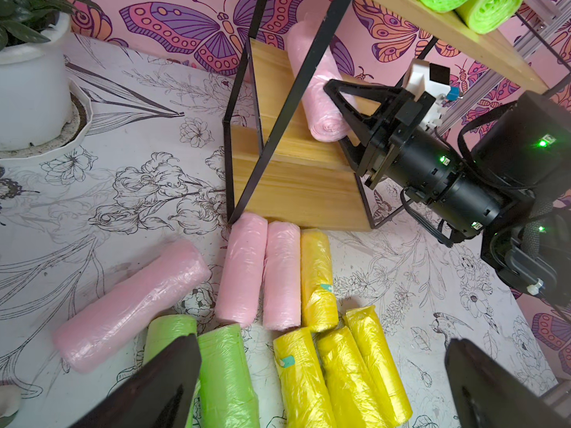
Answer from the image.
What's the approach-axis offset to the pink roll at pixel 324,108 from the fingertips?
That'd be 23.0 cm.
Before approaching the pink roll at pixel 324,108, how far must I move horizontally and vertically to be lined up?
Jog 0.1 cm to the left and 4.4 cm up.
